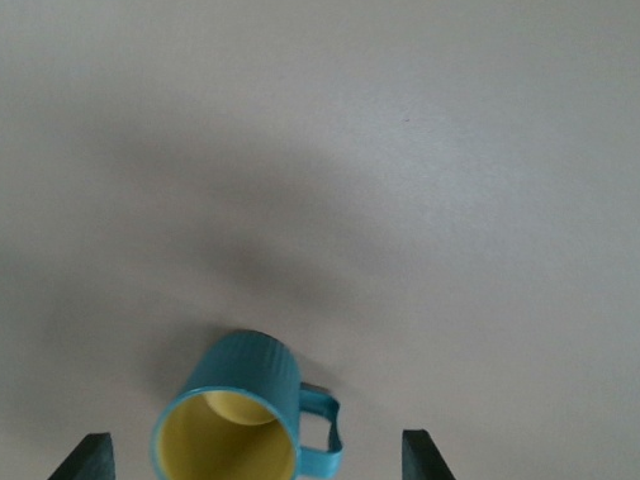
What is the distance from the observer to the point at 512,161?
0.32 meters

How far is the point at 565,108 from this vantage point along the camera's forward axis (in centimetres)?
31.7

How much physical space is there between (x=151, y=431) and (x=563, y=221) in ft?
1.08

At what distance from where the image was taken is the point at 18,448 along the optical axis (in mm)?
365

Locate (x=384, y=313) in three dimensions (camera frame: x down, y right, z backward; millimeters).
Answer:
(51, 44, -341)

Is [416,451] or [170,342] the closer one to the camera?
[416,451]

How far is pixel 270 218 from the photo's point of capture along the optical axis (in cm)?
33.2

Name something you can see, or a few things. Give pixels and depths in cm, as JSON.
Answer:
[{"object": "teal-green cup", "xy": [241, 427], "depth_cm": 34.7}]

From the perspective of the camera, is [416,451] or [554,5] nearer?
[416,451]

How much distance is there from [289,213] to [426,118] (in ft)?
0.35

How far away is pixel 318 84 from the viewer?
0.32m

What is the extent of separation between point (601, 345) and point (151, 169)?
329 mm

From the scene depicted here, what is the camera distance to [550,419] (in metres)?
0.35

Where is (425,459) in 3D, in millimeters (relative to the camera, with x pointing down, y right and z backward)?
(58, 28, -128)

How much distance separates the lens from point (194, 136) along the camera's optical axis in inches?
12.74

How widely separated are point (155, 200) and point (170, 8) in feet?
0.41

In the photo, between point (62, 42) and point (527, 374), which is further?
point (527, 374)

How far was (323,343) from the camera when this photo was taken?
34.5cm
